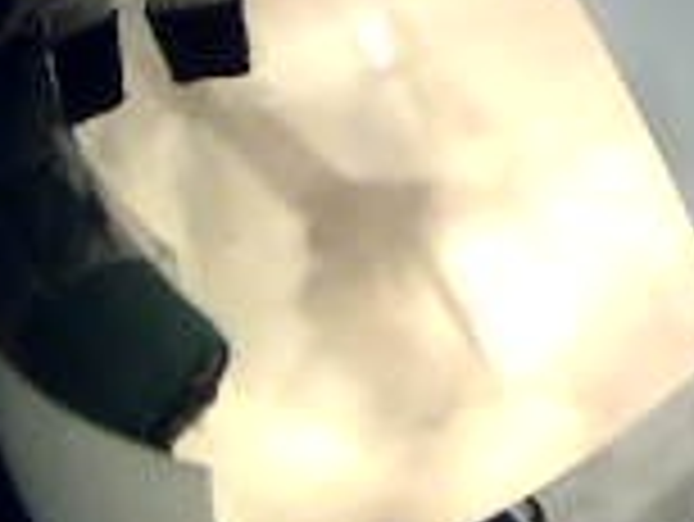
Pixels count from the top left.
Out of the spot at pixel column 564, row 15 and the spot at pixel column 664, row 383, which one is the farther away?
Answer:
spot at pixel column 564, row 15
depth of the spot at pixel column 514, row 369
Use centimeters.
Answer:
20.8
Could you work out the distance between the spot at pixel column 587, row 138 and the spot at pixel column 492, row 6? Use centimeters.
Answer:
13.4
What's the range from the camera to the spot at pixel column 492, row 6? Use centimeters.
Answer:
21.6
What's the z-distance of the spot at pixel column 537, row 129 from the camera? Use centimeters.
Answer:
20.4
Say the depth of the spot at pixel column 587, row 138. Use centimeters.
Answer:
19.2
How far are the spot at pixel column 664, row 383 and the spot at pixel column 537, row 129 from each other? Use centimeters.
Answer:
22.4
